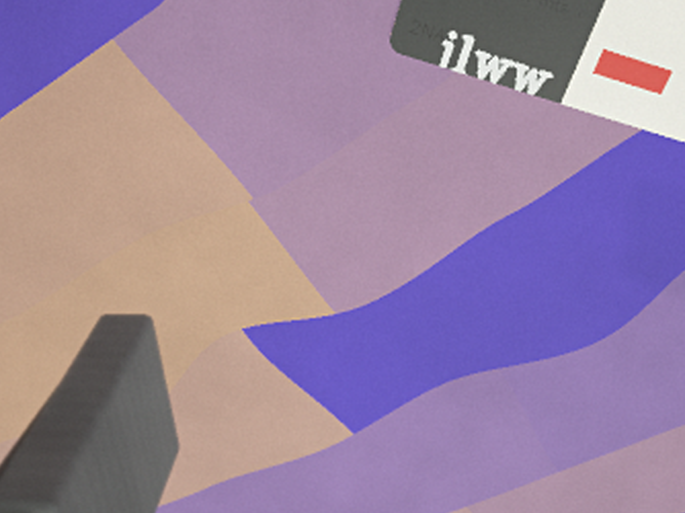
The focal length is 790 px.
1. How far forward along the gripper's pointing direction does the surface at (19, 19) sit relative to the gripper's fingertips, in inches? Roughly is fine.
The approach depth from the fingertips to the surface at (19, 19) is about 4 in.
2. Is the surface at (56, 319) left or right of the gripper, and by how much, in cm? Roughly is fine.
To be in line with the surface at (56, 319), the fingertips should slide 10 cm left.
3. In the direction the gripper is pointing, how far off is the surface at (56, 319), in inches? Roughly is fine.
Ignoring sideways offset, the surface at (56, 319) is ahead of the fingertips along the tool axis by 4 in.
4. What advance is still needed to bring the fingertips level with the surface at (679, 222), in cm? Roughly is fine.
Counting only the direction the gripper points, the surface at (679, 222) is ahead of the jaw tips by 10 cm.
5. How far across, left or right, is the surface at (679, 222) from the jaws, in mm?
Compared with the fingertips, the surface at (679, 222) sits off to the side by 63 mm right.
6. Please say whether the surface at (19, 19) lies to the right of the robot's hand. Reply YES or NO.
NO
